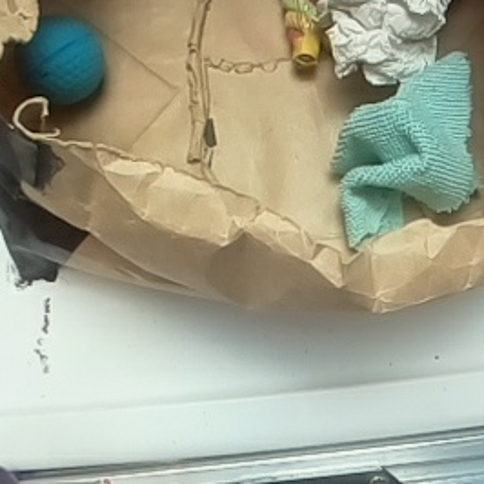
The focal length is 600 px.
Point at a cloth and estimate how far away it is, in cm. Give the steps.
Location: (410, 153)
Edge pixels: (388, 98), (431, 210)
Size in the image = sqrt((431 - 388)**2 + (210 - 98)**2) = 120 px
Physical size ~ 5.4 cm
Distance from the camera = focal length * physical size / size in the image = 600 * 5.4 / 120 = 27.0 cm
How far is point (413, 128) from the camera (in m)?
0.250
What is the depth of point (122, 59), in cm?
30.4
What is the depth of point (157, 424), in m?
0.291
